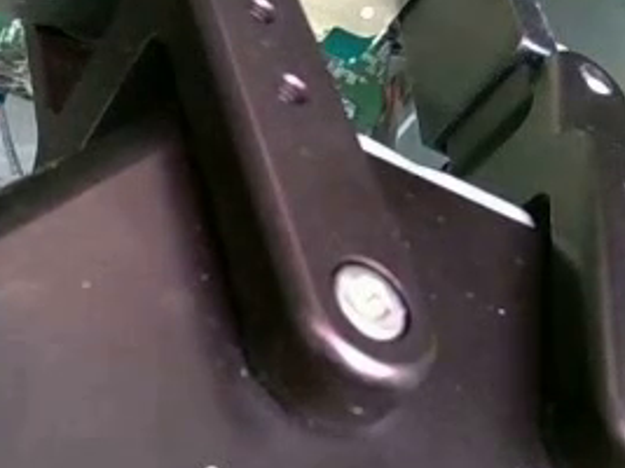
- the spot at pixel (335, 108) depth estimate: 7.5 centimeters
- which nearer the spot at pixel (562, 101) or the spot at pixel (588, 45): the spot at pixel (562, 101)
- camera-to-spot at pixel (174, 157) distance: 7.2 centimeters
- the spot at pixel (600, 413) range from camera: 6.9 centimeters
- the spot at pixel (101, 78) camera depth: 9.1 centimeters
